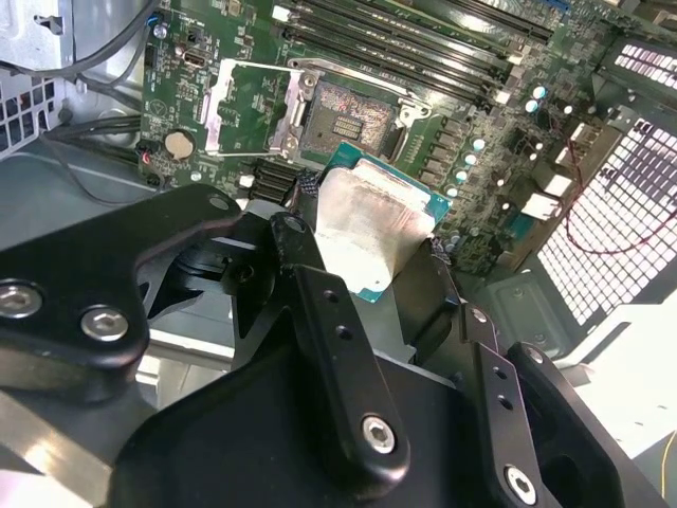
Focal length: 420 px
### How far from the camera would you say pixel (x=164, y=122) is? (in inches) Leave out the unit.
11.8

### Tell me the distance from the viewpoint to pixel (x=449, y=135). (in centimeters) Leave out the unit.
29.6

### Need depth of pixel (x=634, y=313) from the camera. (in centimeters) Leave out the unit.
21.7

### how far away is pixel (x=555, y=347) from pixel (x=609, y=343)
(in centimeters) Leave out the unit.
3.0

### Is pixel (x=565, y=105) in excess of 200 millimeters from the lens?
yes

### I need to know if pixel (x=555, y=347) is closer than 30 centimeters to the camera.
yes

